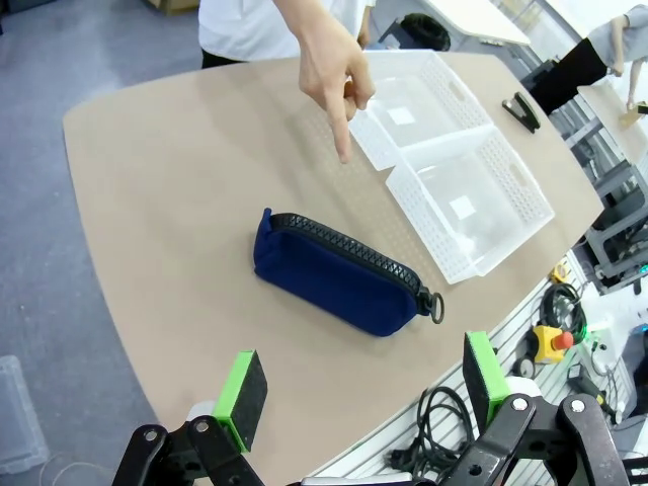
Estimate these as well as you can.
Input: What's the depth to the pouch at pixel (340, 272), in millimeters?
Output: ~447 millimeters.
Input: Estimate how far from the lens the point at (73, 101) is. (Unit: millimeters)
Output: ~1389 millimeters.
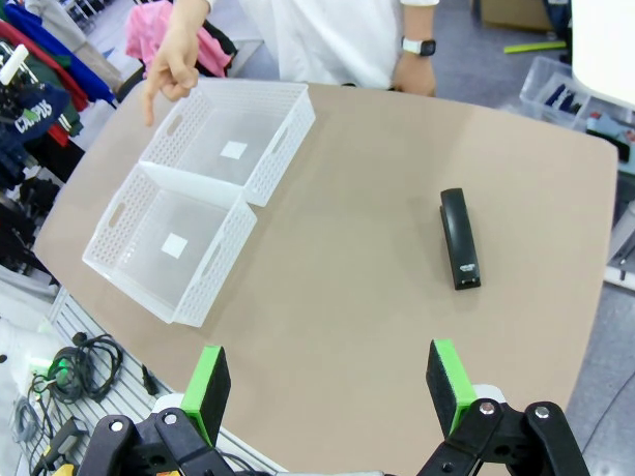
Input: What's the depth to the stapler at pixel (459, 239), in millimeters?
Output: ~418 millimeters.
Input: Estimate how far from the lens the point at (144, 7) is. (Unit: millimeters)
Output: ~1921 millimeters.
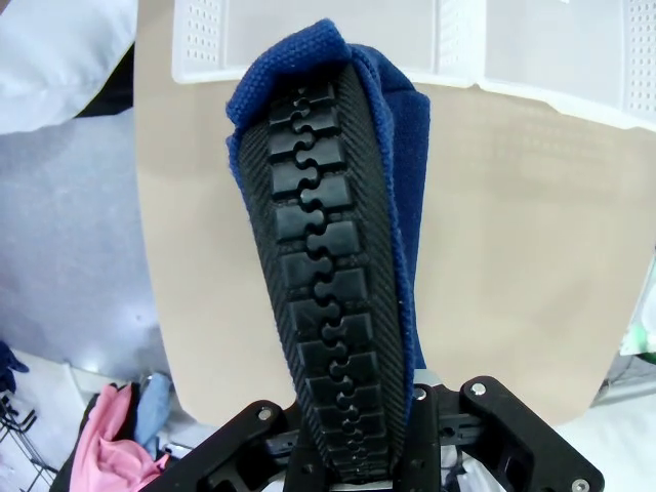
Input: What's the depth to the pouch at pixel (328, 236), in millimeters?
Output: ~65 millimeters.
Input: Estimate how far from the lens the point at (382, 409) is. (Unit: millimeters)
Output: ~72 millimeters.
